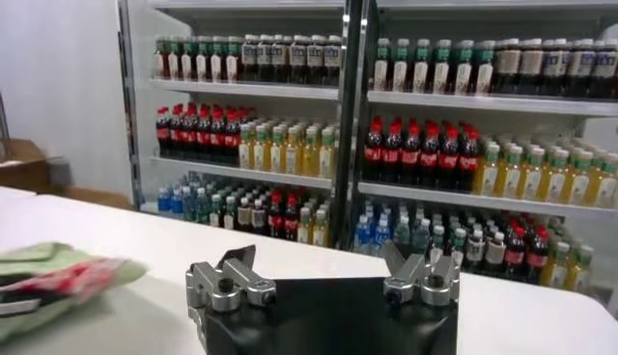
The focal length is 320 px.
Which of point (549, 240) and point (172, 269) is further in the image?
point (549, 240)

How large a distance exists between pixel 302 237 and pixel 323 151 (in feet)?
1.28

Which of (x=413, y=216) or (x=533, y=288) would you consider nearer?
(x=533, y=288)

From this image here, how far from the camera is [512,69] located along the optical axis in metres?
1.09

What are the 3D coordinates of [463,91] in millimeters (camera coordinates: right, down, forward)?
(555, -321, 1151)

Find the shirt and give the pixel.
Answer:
(48,274)

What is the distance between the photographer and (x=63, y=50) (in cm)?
219.7

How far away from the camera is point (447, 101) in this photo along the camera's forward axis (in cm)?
112.5

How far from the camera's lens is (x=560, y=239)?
1.19 meters

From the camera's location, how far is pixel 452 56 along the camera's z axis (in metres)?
1.15

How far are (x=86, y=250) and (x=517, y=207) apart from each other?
128.3 cm

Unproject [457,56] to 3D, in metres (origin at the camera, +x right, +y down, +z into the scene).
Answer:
(0.525, -0.444, 1.140)

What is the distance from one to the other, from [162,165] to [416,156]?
1.13 meters

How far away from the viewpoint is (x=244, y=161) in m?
1.40

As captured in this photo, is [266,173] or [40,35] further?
[40,35]

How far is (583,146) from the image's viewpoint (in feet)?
3.95

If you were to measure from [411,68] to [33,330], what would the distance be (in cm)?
123.7

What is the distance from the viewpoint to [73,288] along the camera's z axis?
0.32 meters
